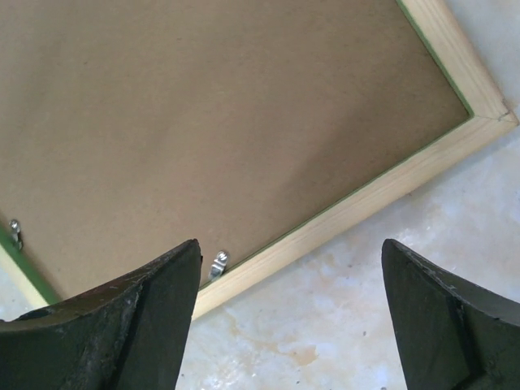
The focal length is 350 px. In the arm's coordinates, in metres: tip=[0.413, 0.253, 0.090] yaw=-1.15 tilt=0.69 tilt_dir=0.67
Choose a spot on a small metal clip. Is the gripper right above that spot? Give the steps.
Small metal clip: pixel (218, 267)
Spot straight below the gripper: (313, 212)
Offset right in the image ≈ -0.064 m
Offset up in the image ≈ -0.042 m
Image right, in the arm's axes = (cos(yaw), sin(yaw)) = (cos(-1.15), sin(-1.15)) = (0.408, -0.913)
Image up, in the arm's axes = (-sin(yaw), cos(yaw)) = (0.913, 0.408)
Move = offset right · image right + offset up · image up = -0.064 · (0.408, -0.913) + (-0.042) · (0.913, 0.408) = (-0.064, 0.041) m
Target = tip + move = (0.413, 0.253) + (-0.064, 0.041) = (0.349, 0.294) m
Distance to move = √((-0.064)² + 0.041²) = 0.076 m
Lined up (within 0.02 m)? 0.076 ≥ 0.02, so no
